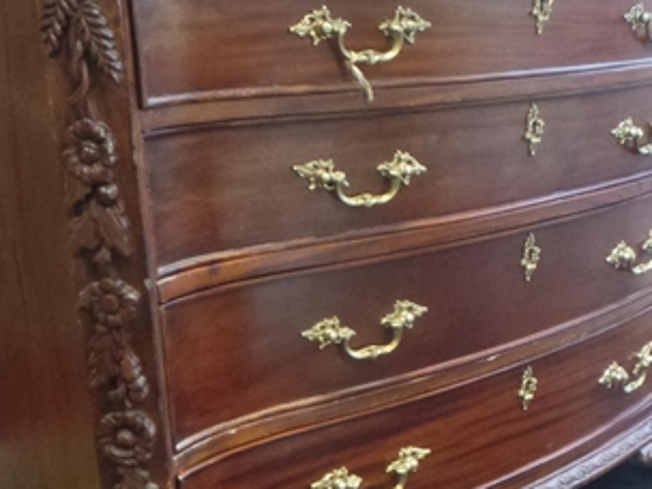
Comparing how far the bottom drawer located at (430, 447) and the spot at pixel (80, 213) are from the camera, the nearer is the spot at pixel (80, 213).
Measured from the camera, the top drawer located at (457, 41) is 1.53 m away.
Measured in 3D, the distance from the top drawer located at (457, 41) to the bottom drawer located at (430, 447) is 0.48 m.
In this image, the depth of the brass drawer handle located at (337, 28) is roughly 1.42 m.
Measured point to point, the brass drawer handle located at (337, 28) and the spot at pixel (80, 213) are 0.33 m apart.
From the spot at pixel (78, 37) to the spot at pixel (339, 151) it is 0.32 m.
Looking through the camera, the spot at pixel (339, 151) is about 1.47 m away.
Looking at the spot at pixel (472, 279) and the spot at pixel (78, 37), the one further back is the spot at pixel (472, 279).
